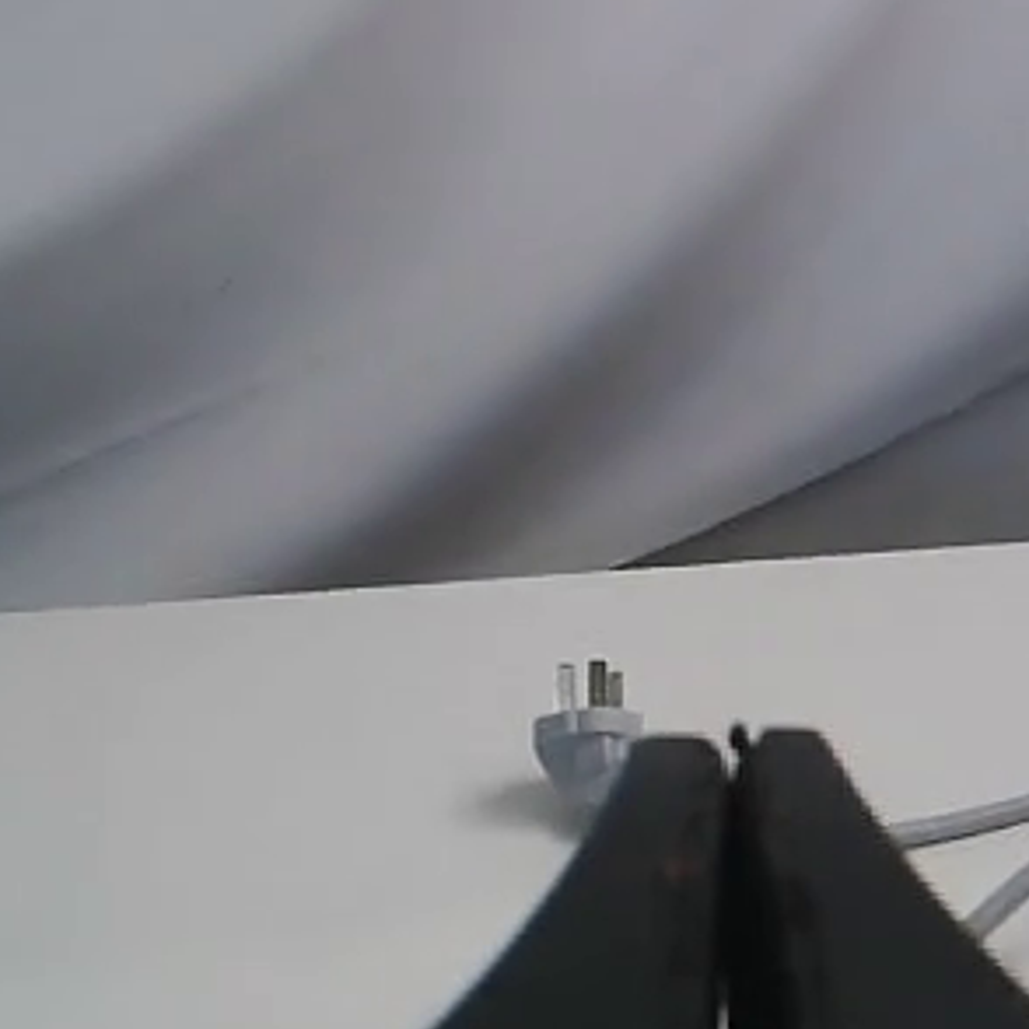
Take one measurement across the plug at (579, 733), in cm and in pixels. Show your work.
Actual size ≈ 4.0 cm
Edges: (551, 783), (614, 674)
Apparent size = √((614 - 551)² + (783 - 674)²) = 126 px
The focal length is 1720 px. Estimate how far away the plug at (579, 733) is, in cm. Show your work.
Distance from the camera = focal length · actual size / apparent size = 1720 · 4.0 / 126 = 54.6 cm
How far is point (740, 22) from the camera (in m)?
0.865
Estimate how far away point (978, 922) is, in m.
0.449
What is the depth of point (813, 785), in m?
0.108
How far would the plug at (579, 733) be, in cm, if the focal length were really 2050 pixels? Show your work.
Distance from the camera = focal length · actual size / apparent size = 2050 · 4.0 / 126 = 65.1 cm
